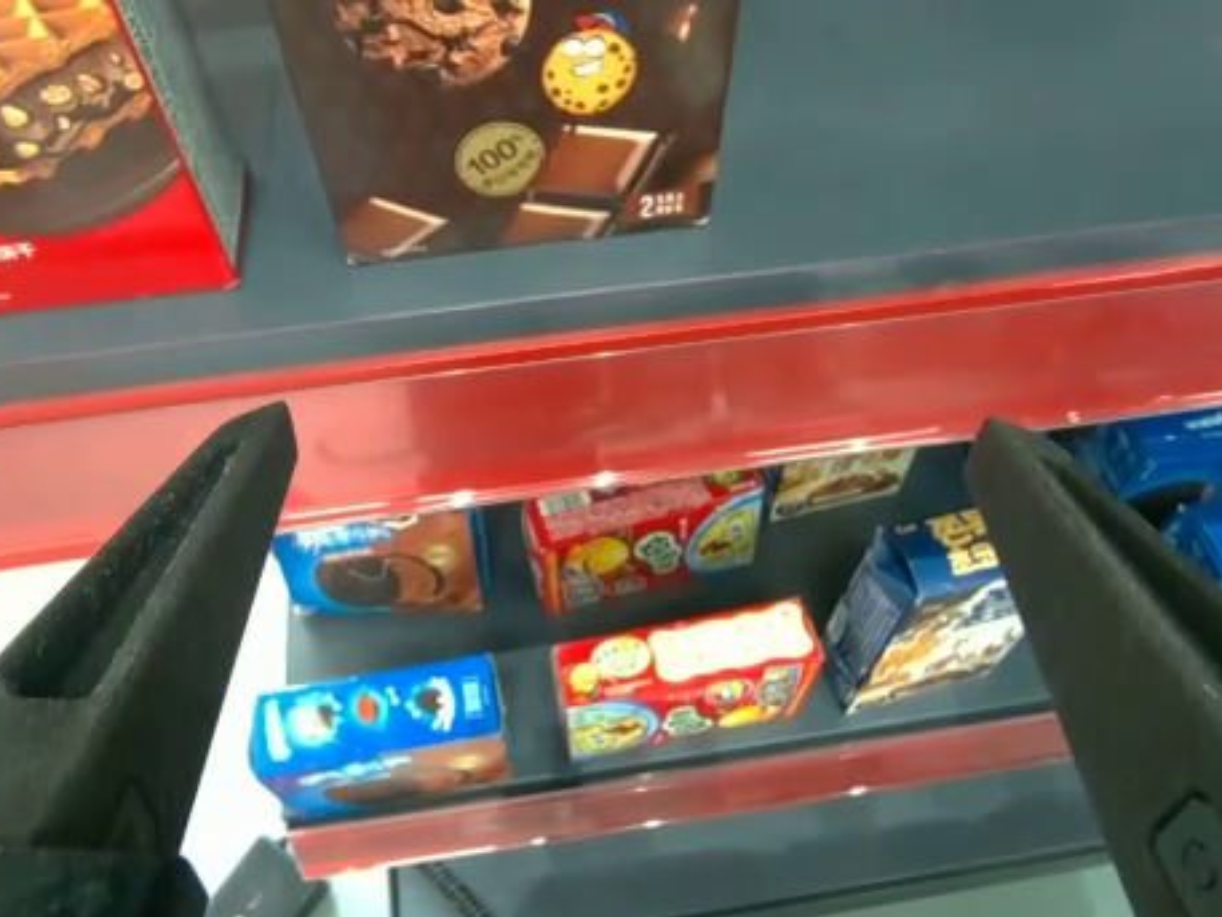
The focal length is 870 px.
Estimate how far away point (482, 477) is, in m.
0.199
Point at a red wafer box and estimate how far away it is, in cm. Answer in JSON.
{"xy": [712, 672], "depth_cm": 47.6}
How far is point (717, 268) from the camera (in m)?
0.190
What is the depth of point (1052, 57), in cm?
24.0
